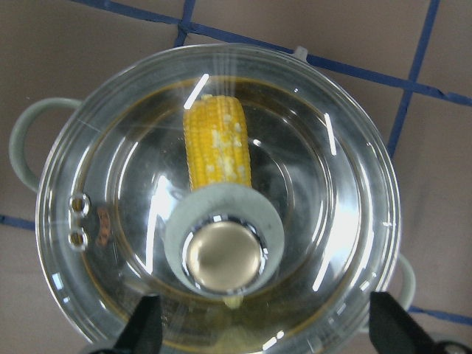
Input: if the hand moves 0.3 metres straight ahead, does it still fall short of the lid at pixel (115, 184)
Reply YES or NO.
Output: NO
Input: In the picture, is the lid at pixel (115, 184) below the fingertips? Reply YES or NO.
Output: NO
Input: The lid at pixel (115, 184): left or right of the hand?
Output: Left
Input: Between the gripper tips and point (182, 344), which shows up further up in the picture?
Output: The gripper tips
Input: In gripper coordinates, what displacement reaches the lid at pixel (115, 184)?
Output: Left: 0.113 metres; up: 0.037 metres; forward: 0.128 metres
